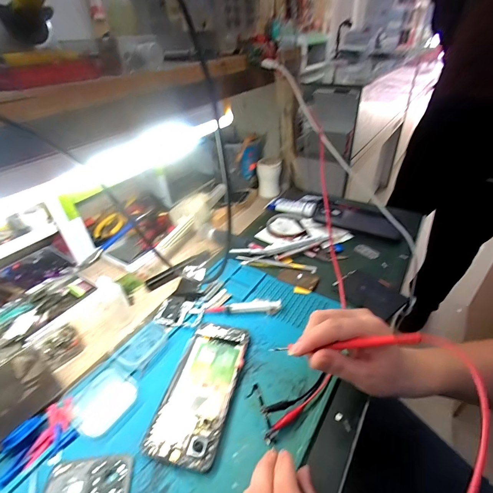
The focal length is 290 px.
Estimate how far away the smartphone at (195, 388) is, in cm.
33.2
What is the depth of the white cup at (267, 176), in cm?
70.3
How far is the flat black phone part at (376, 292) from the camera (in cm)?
43.4
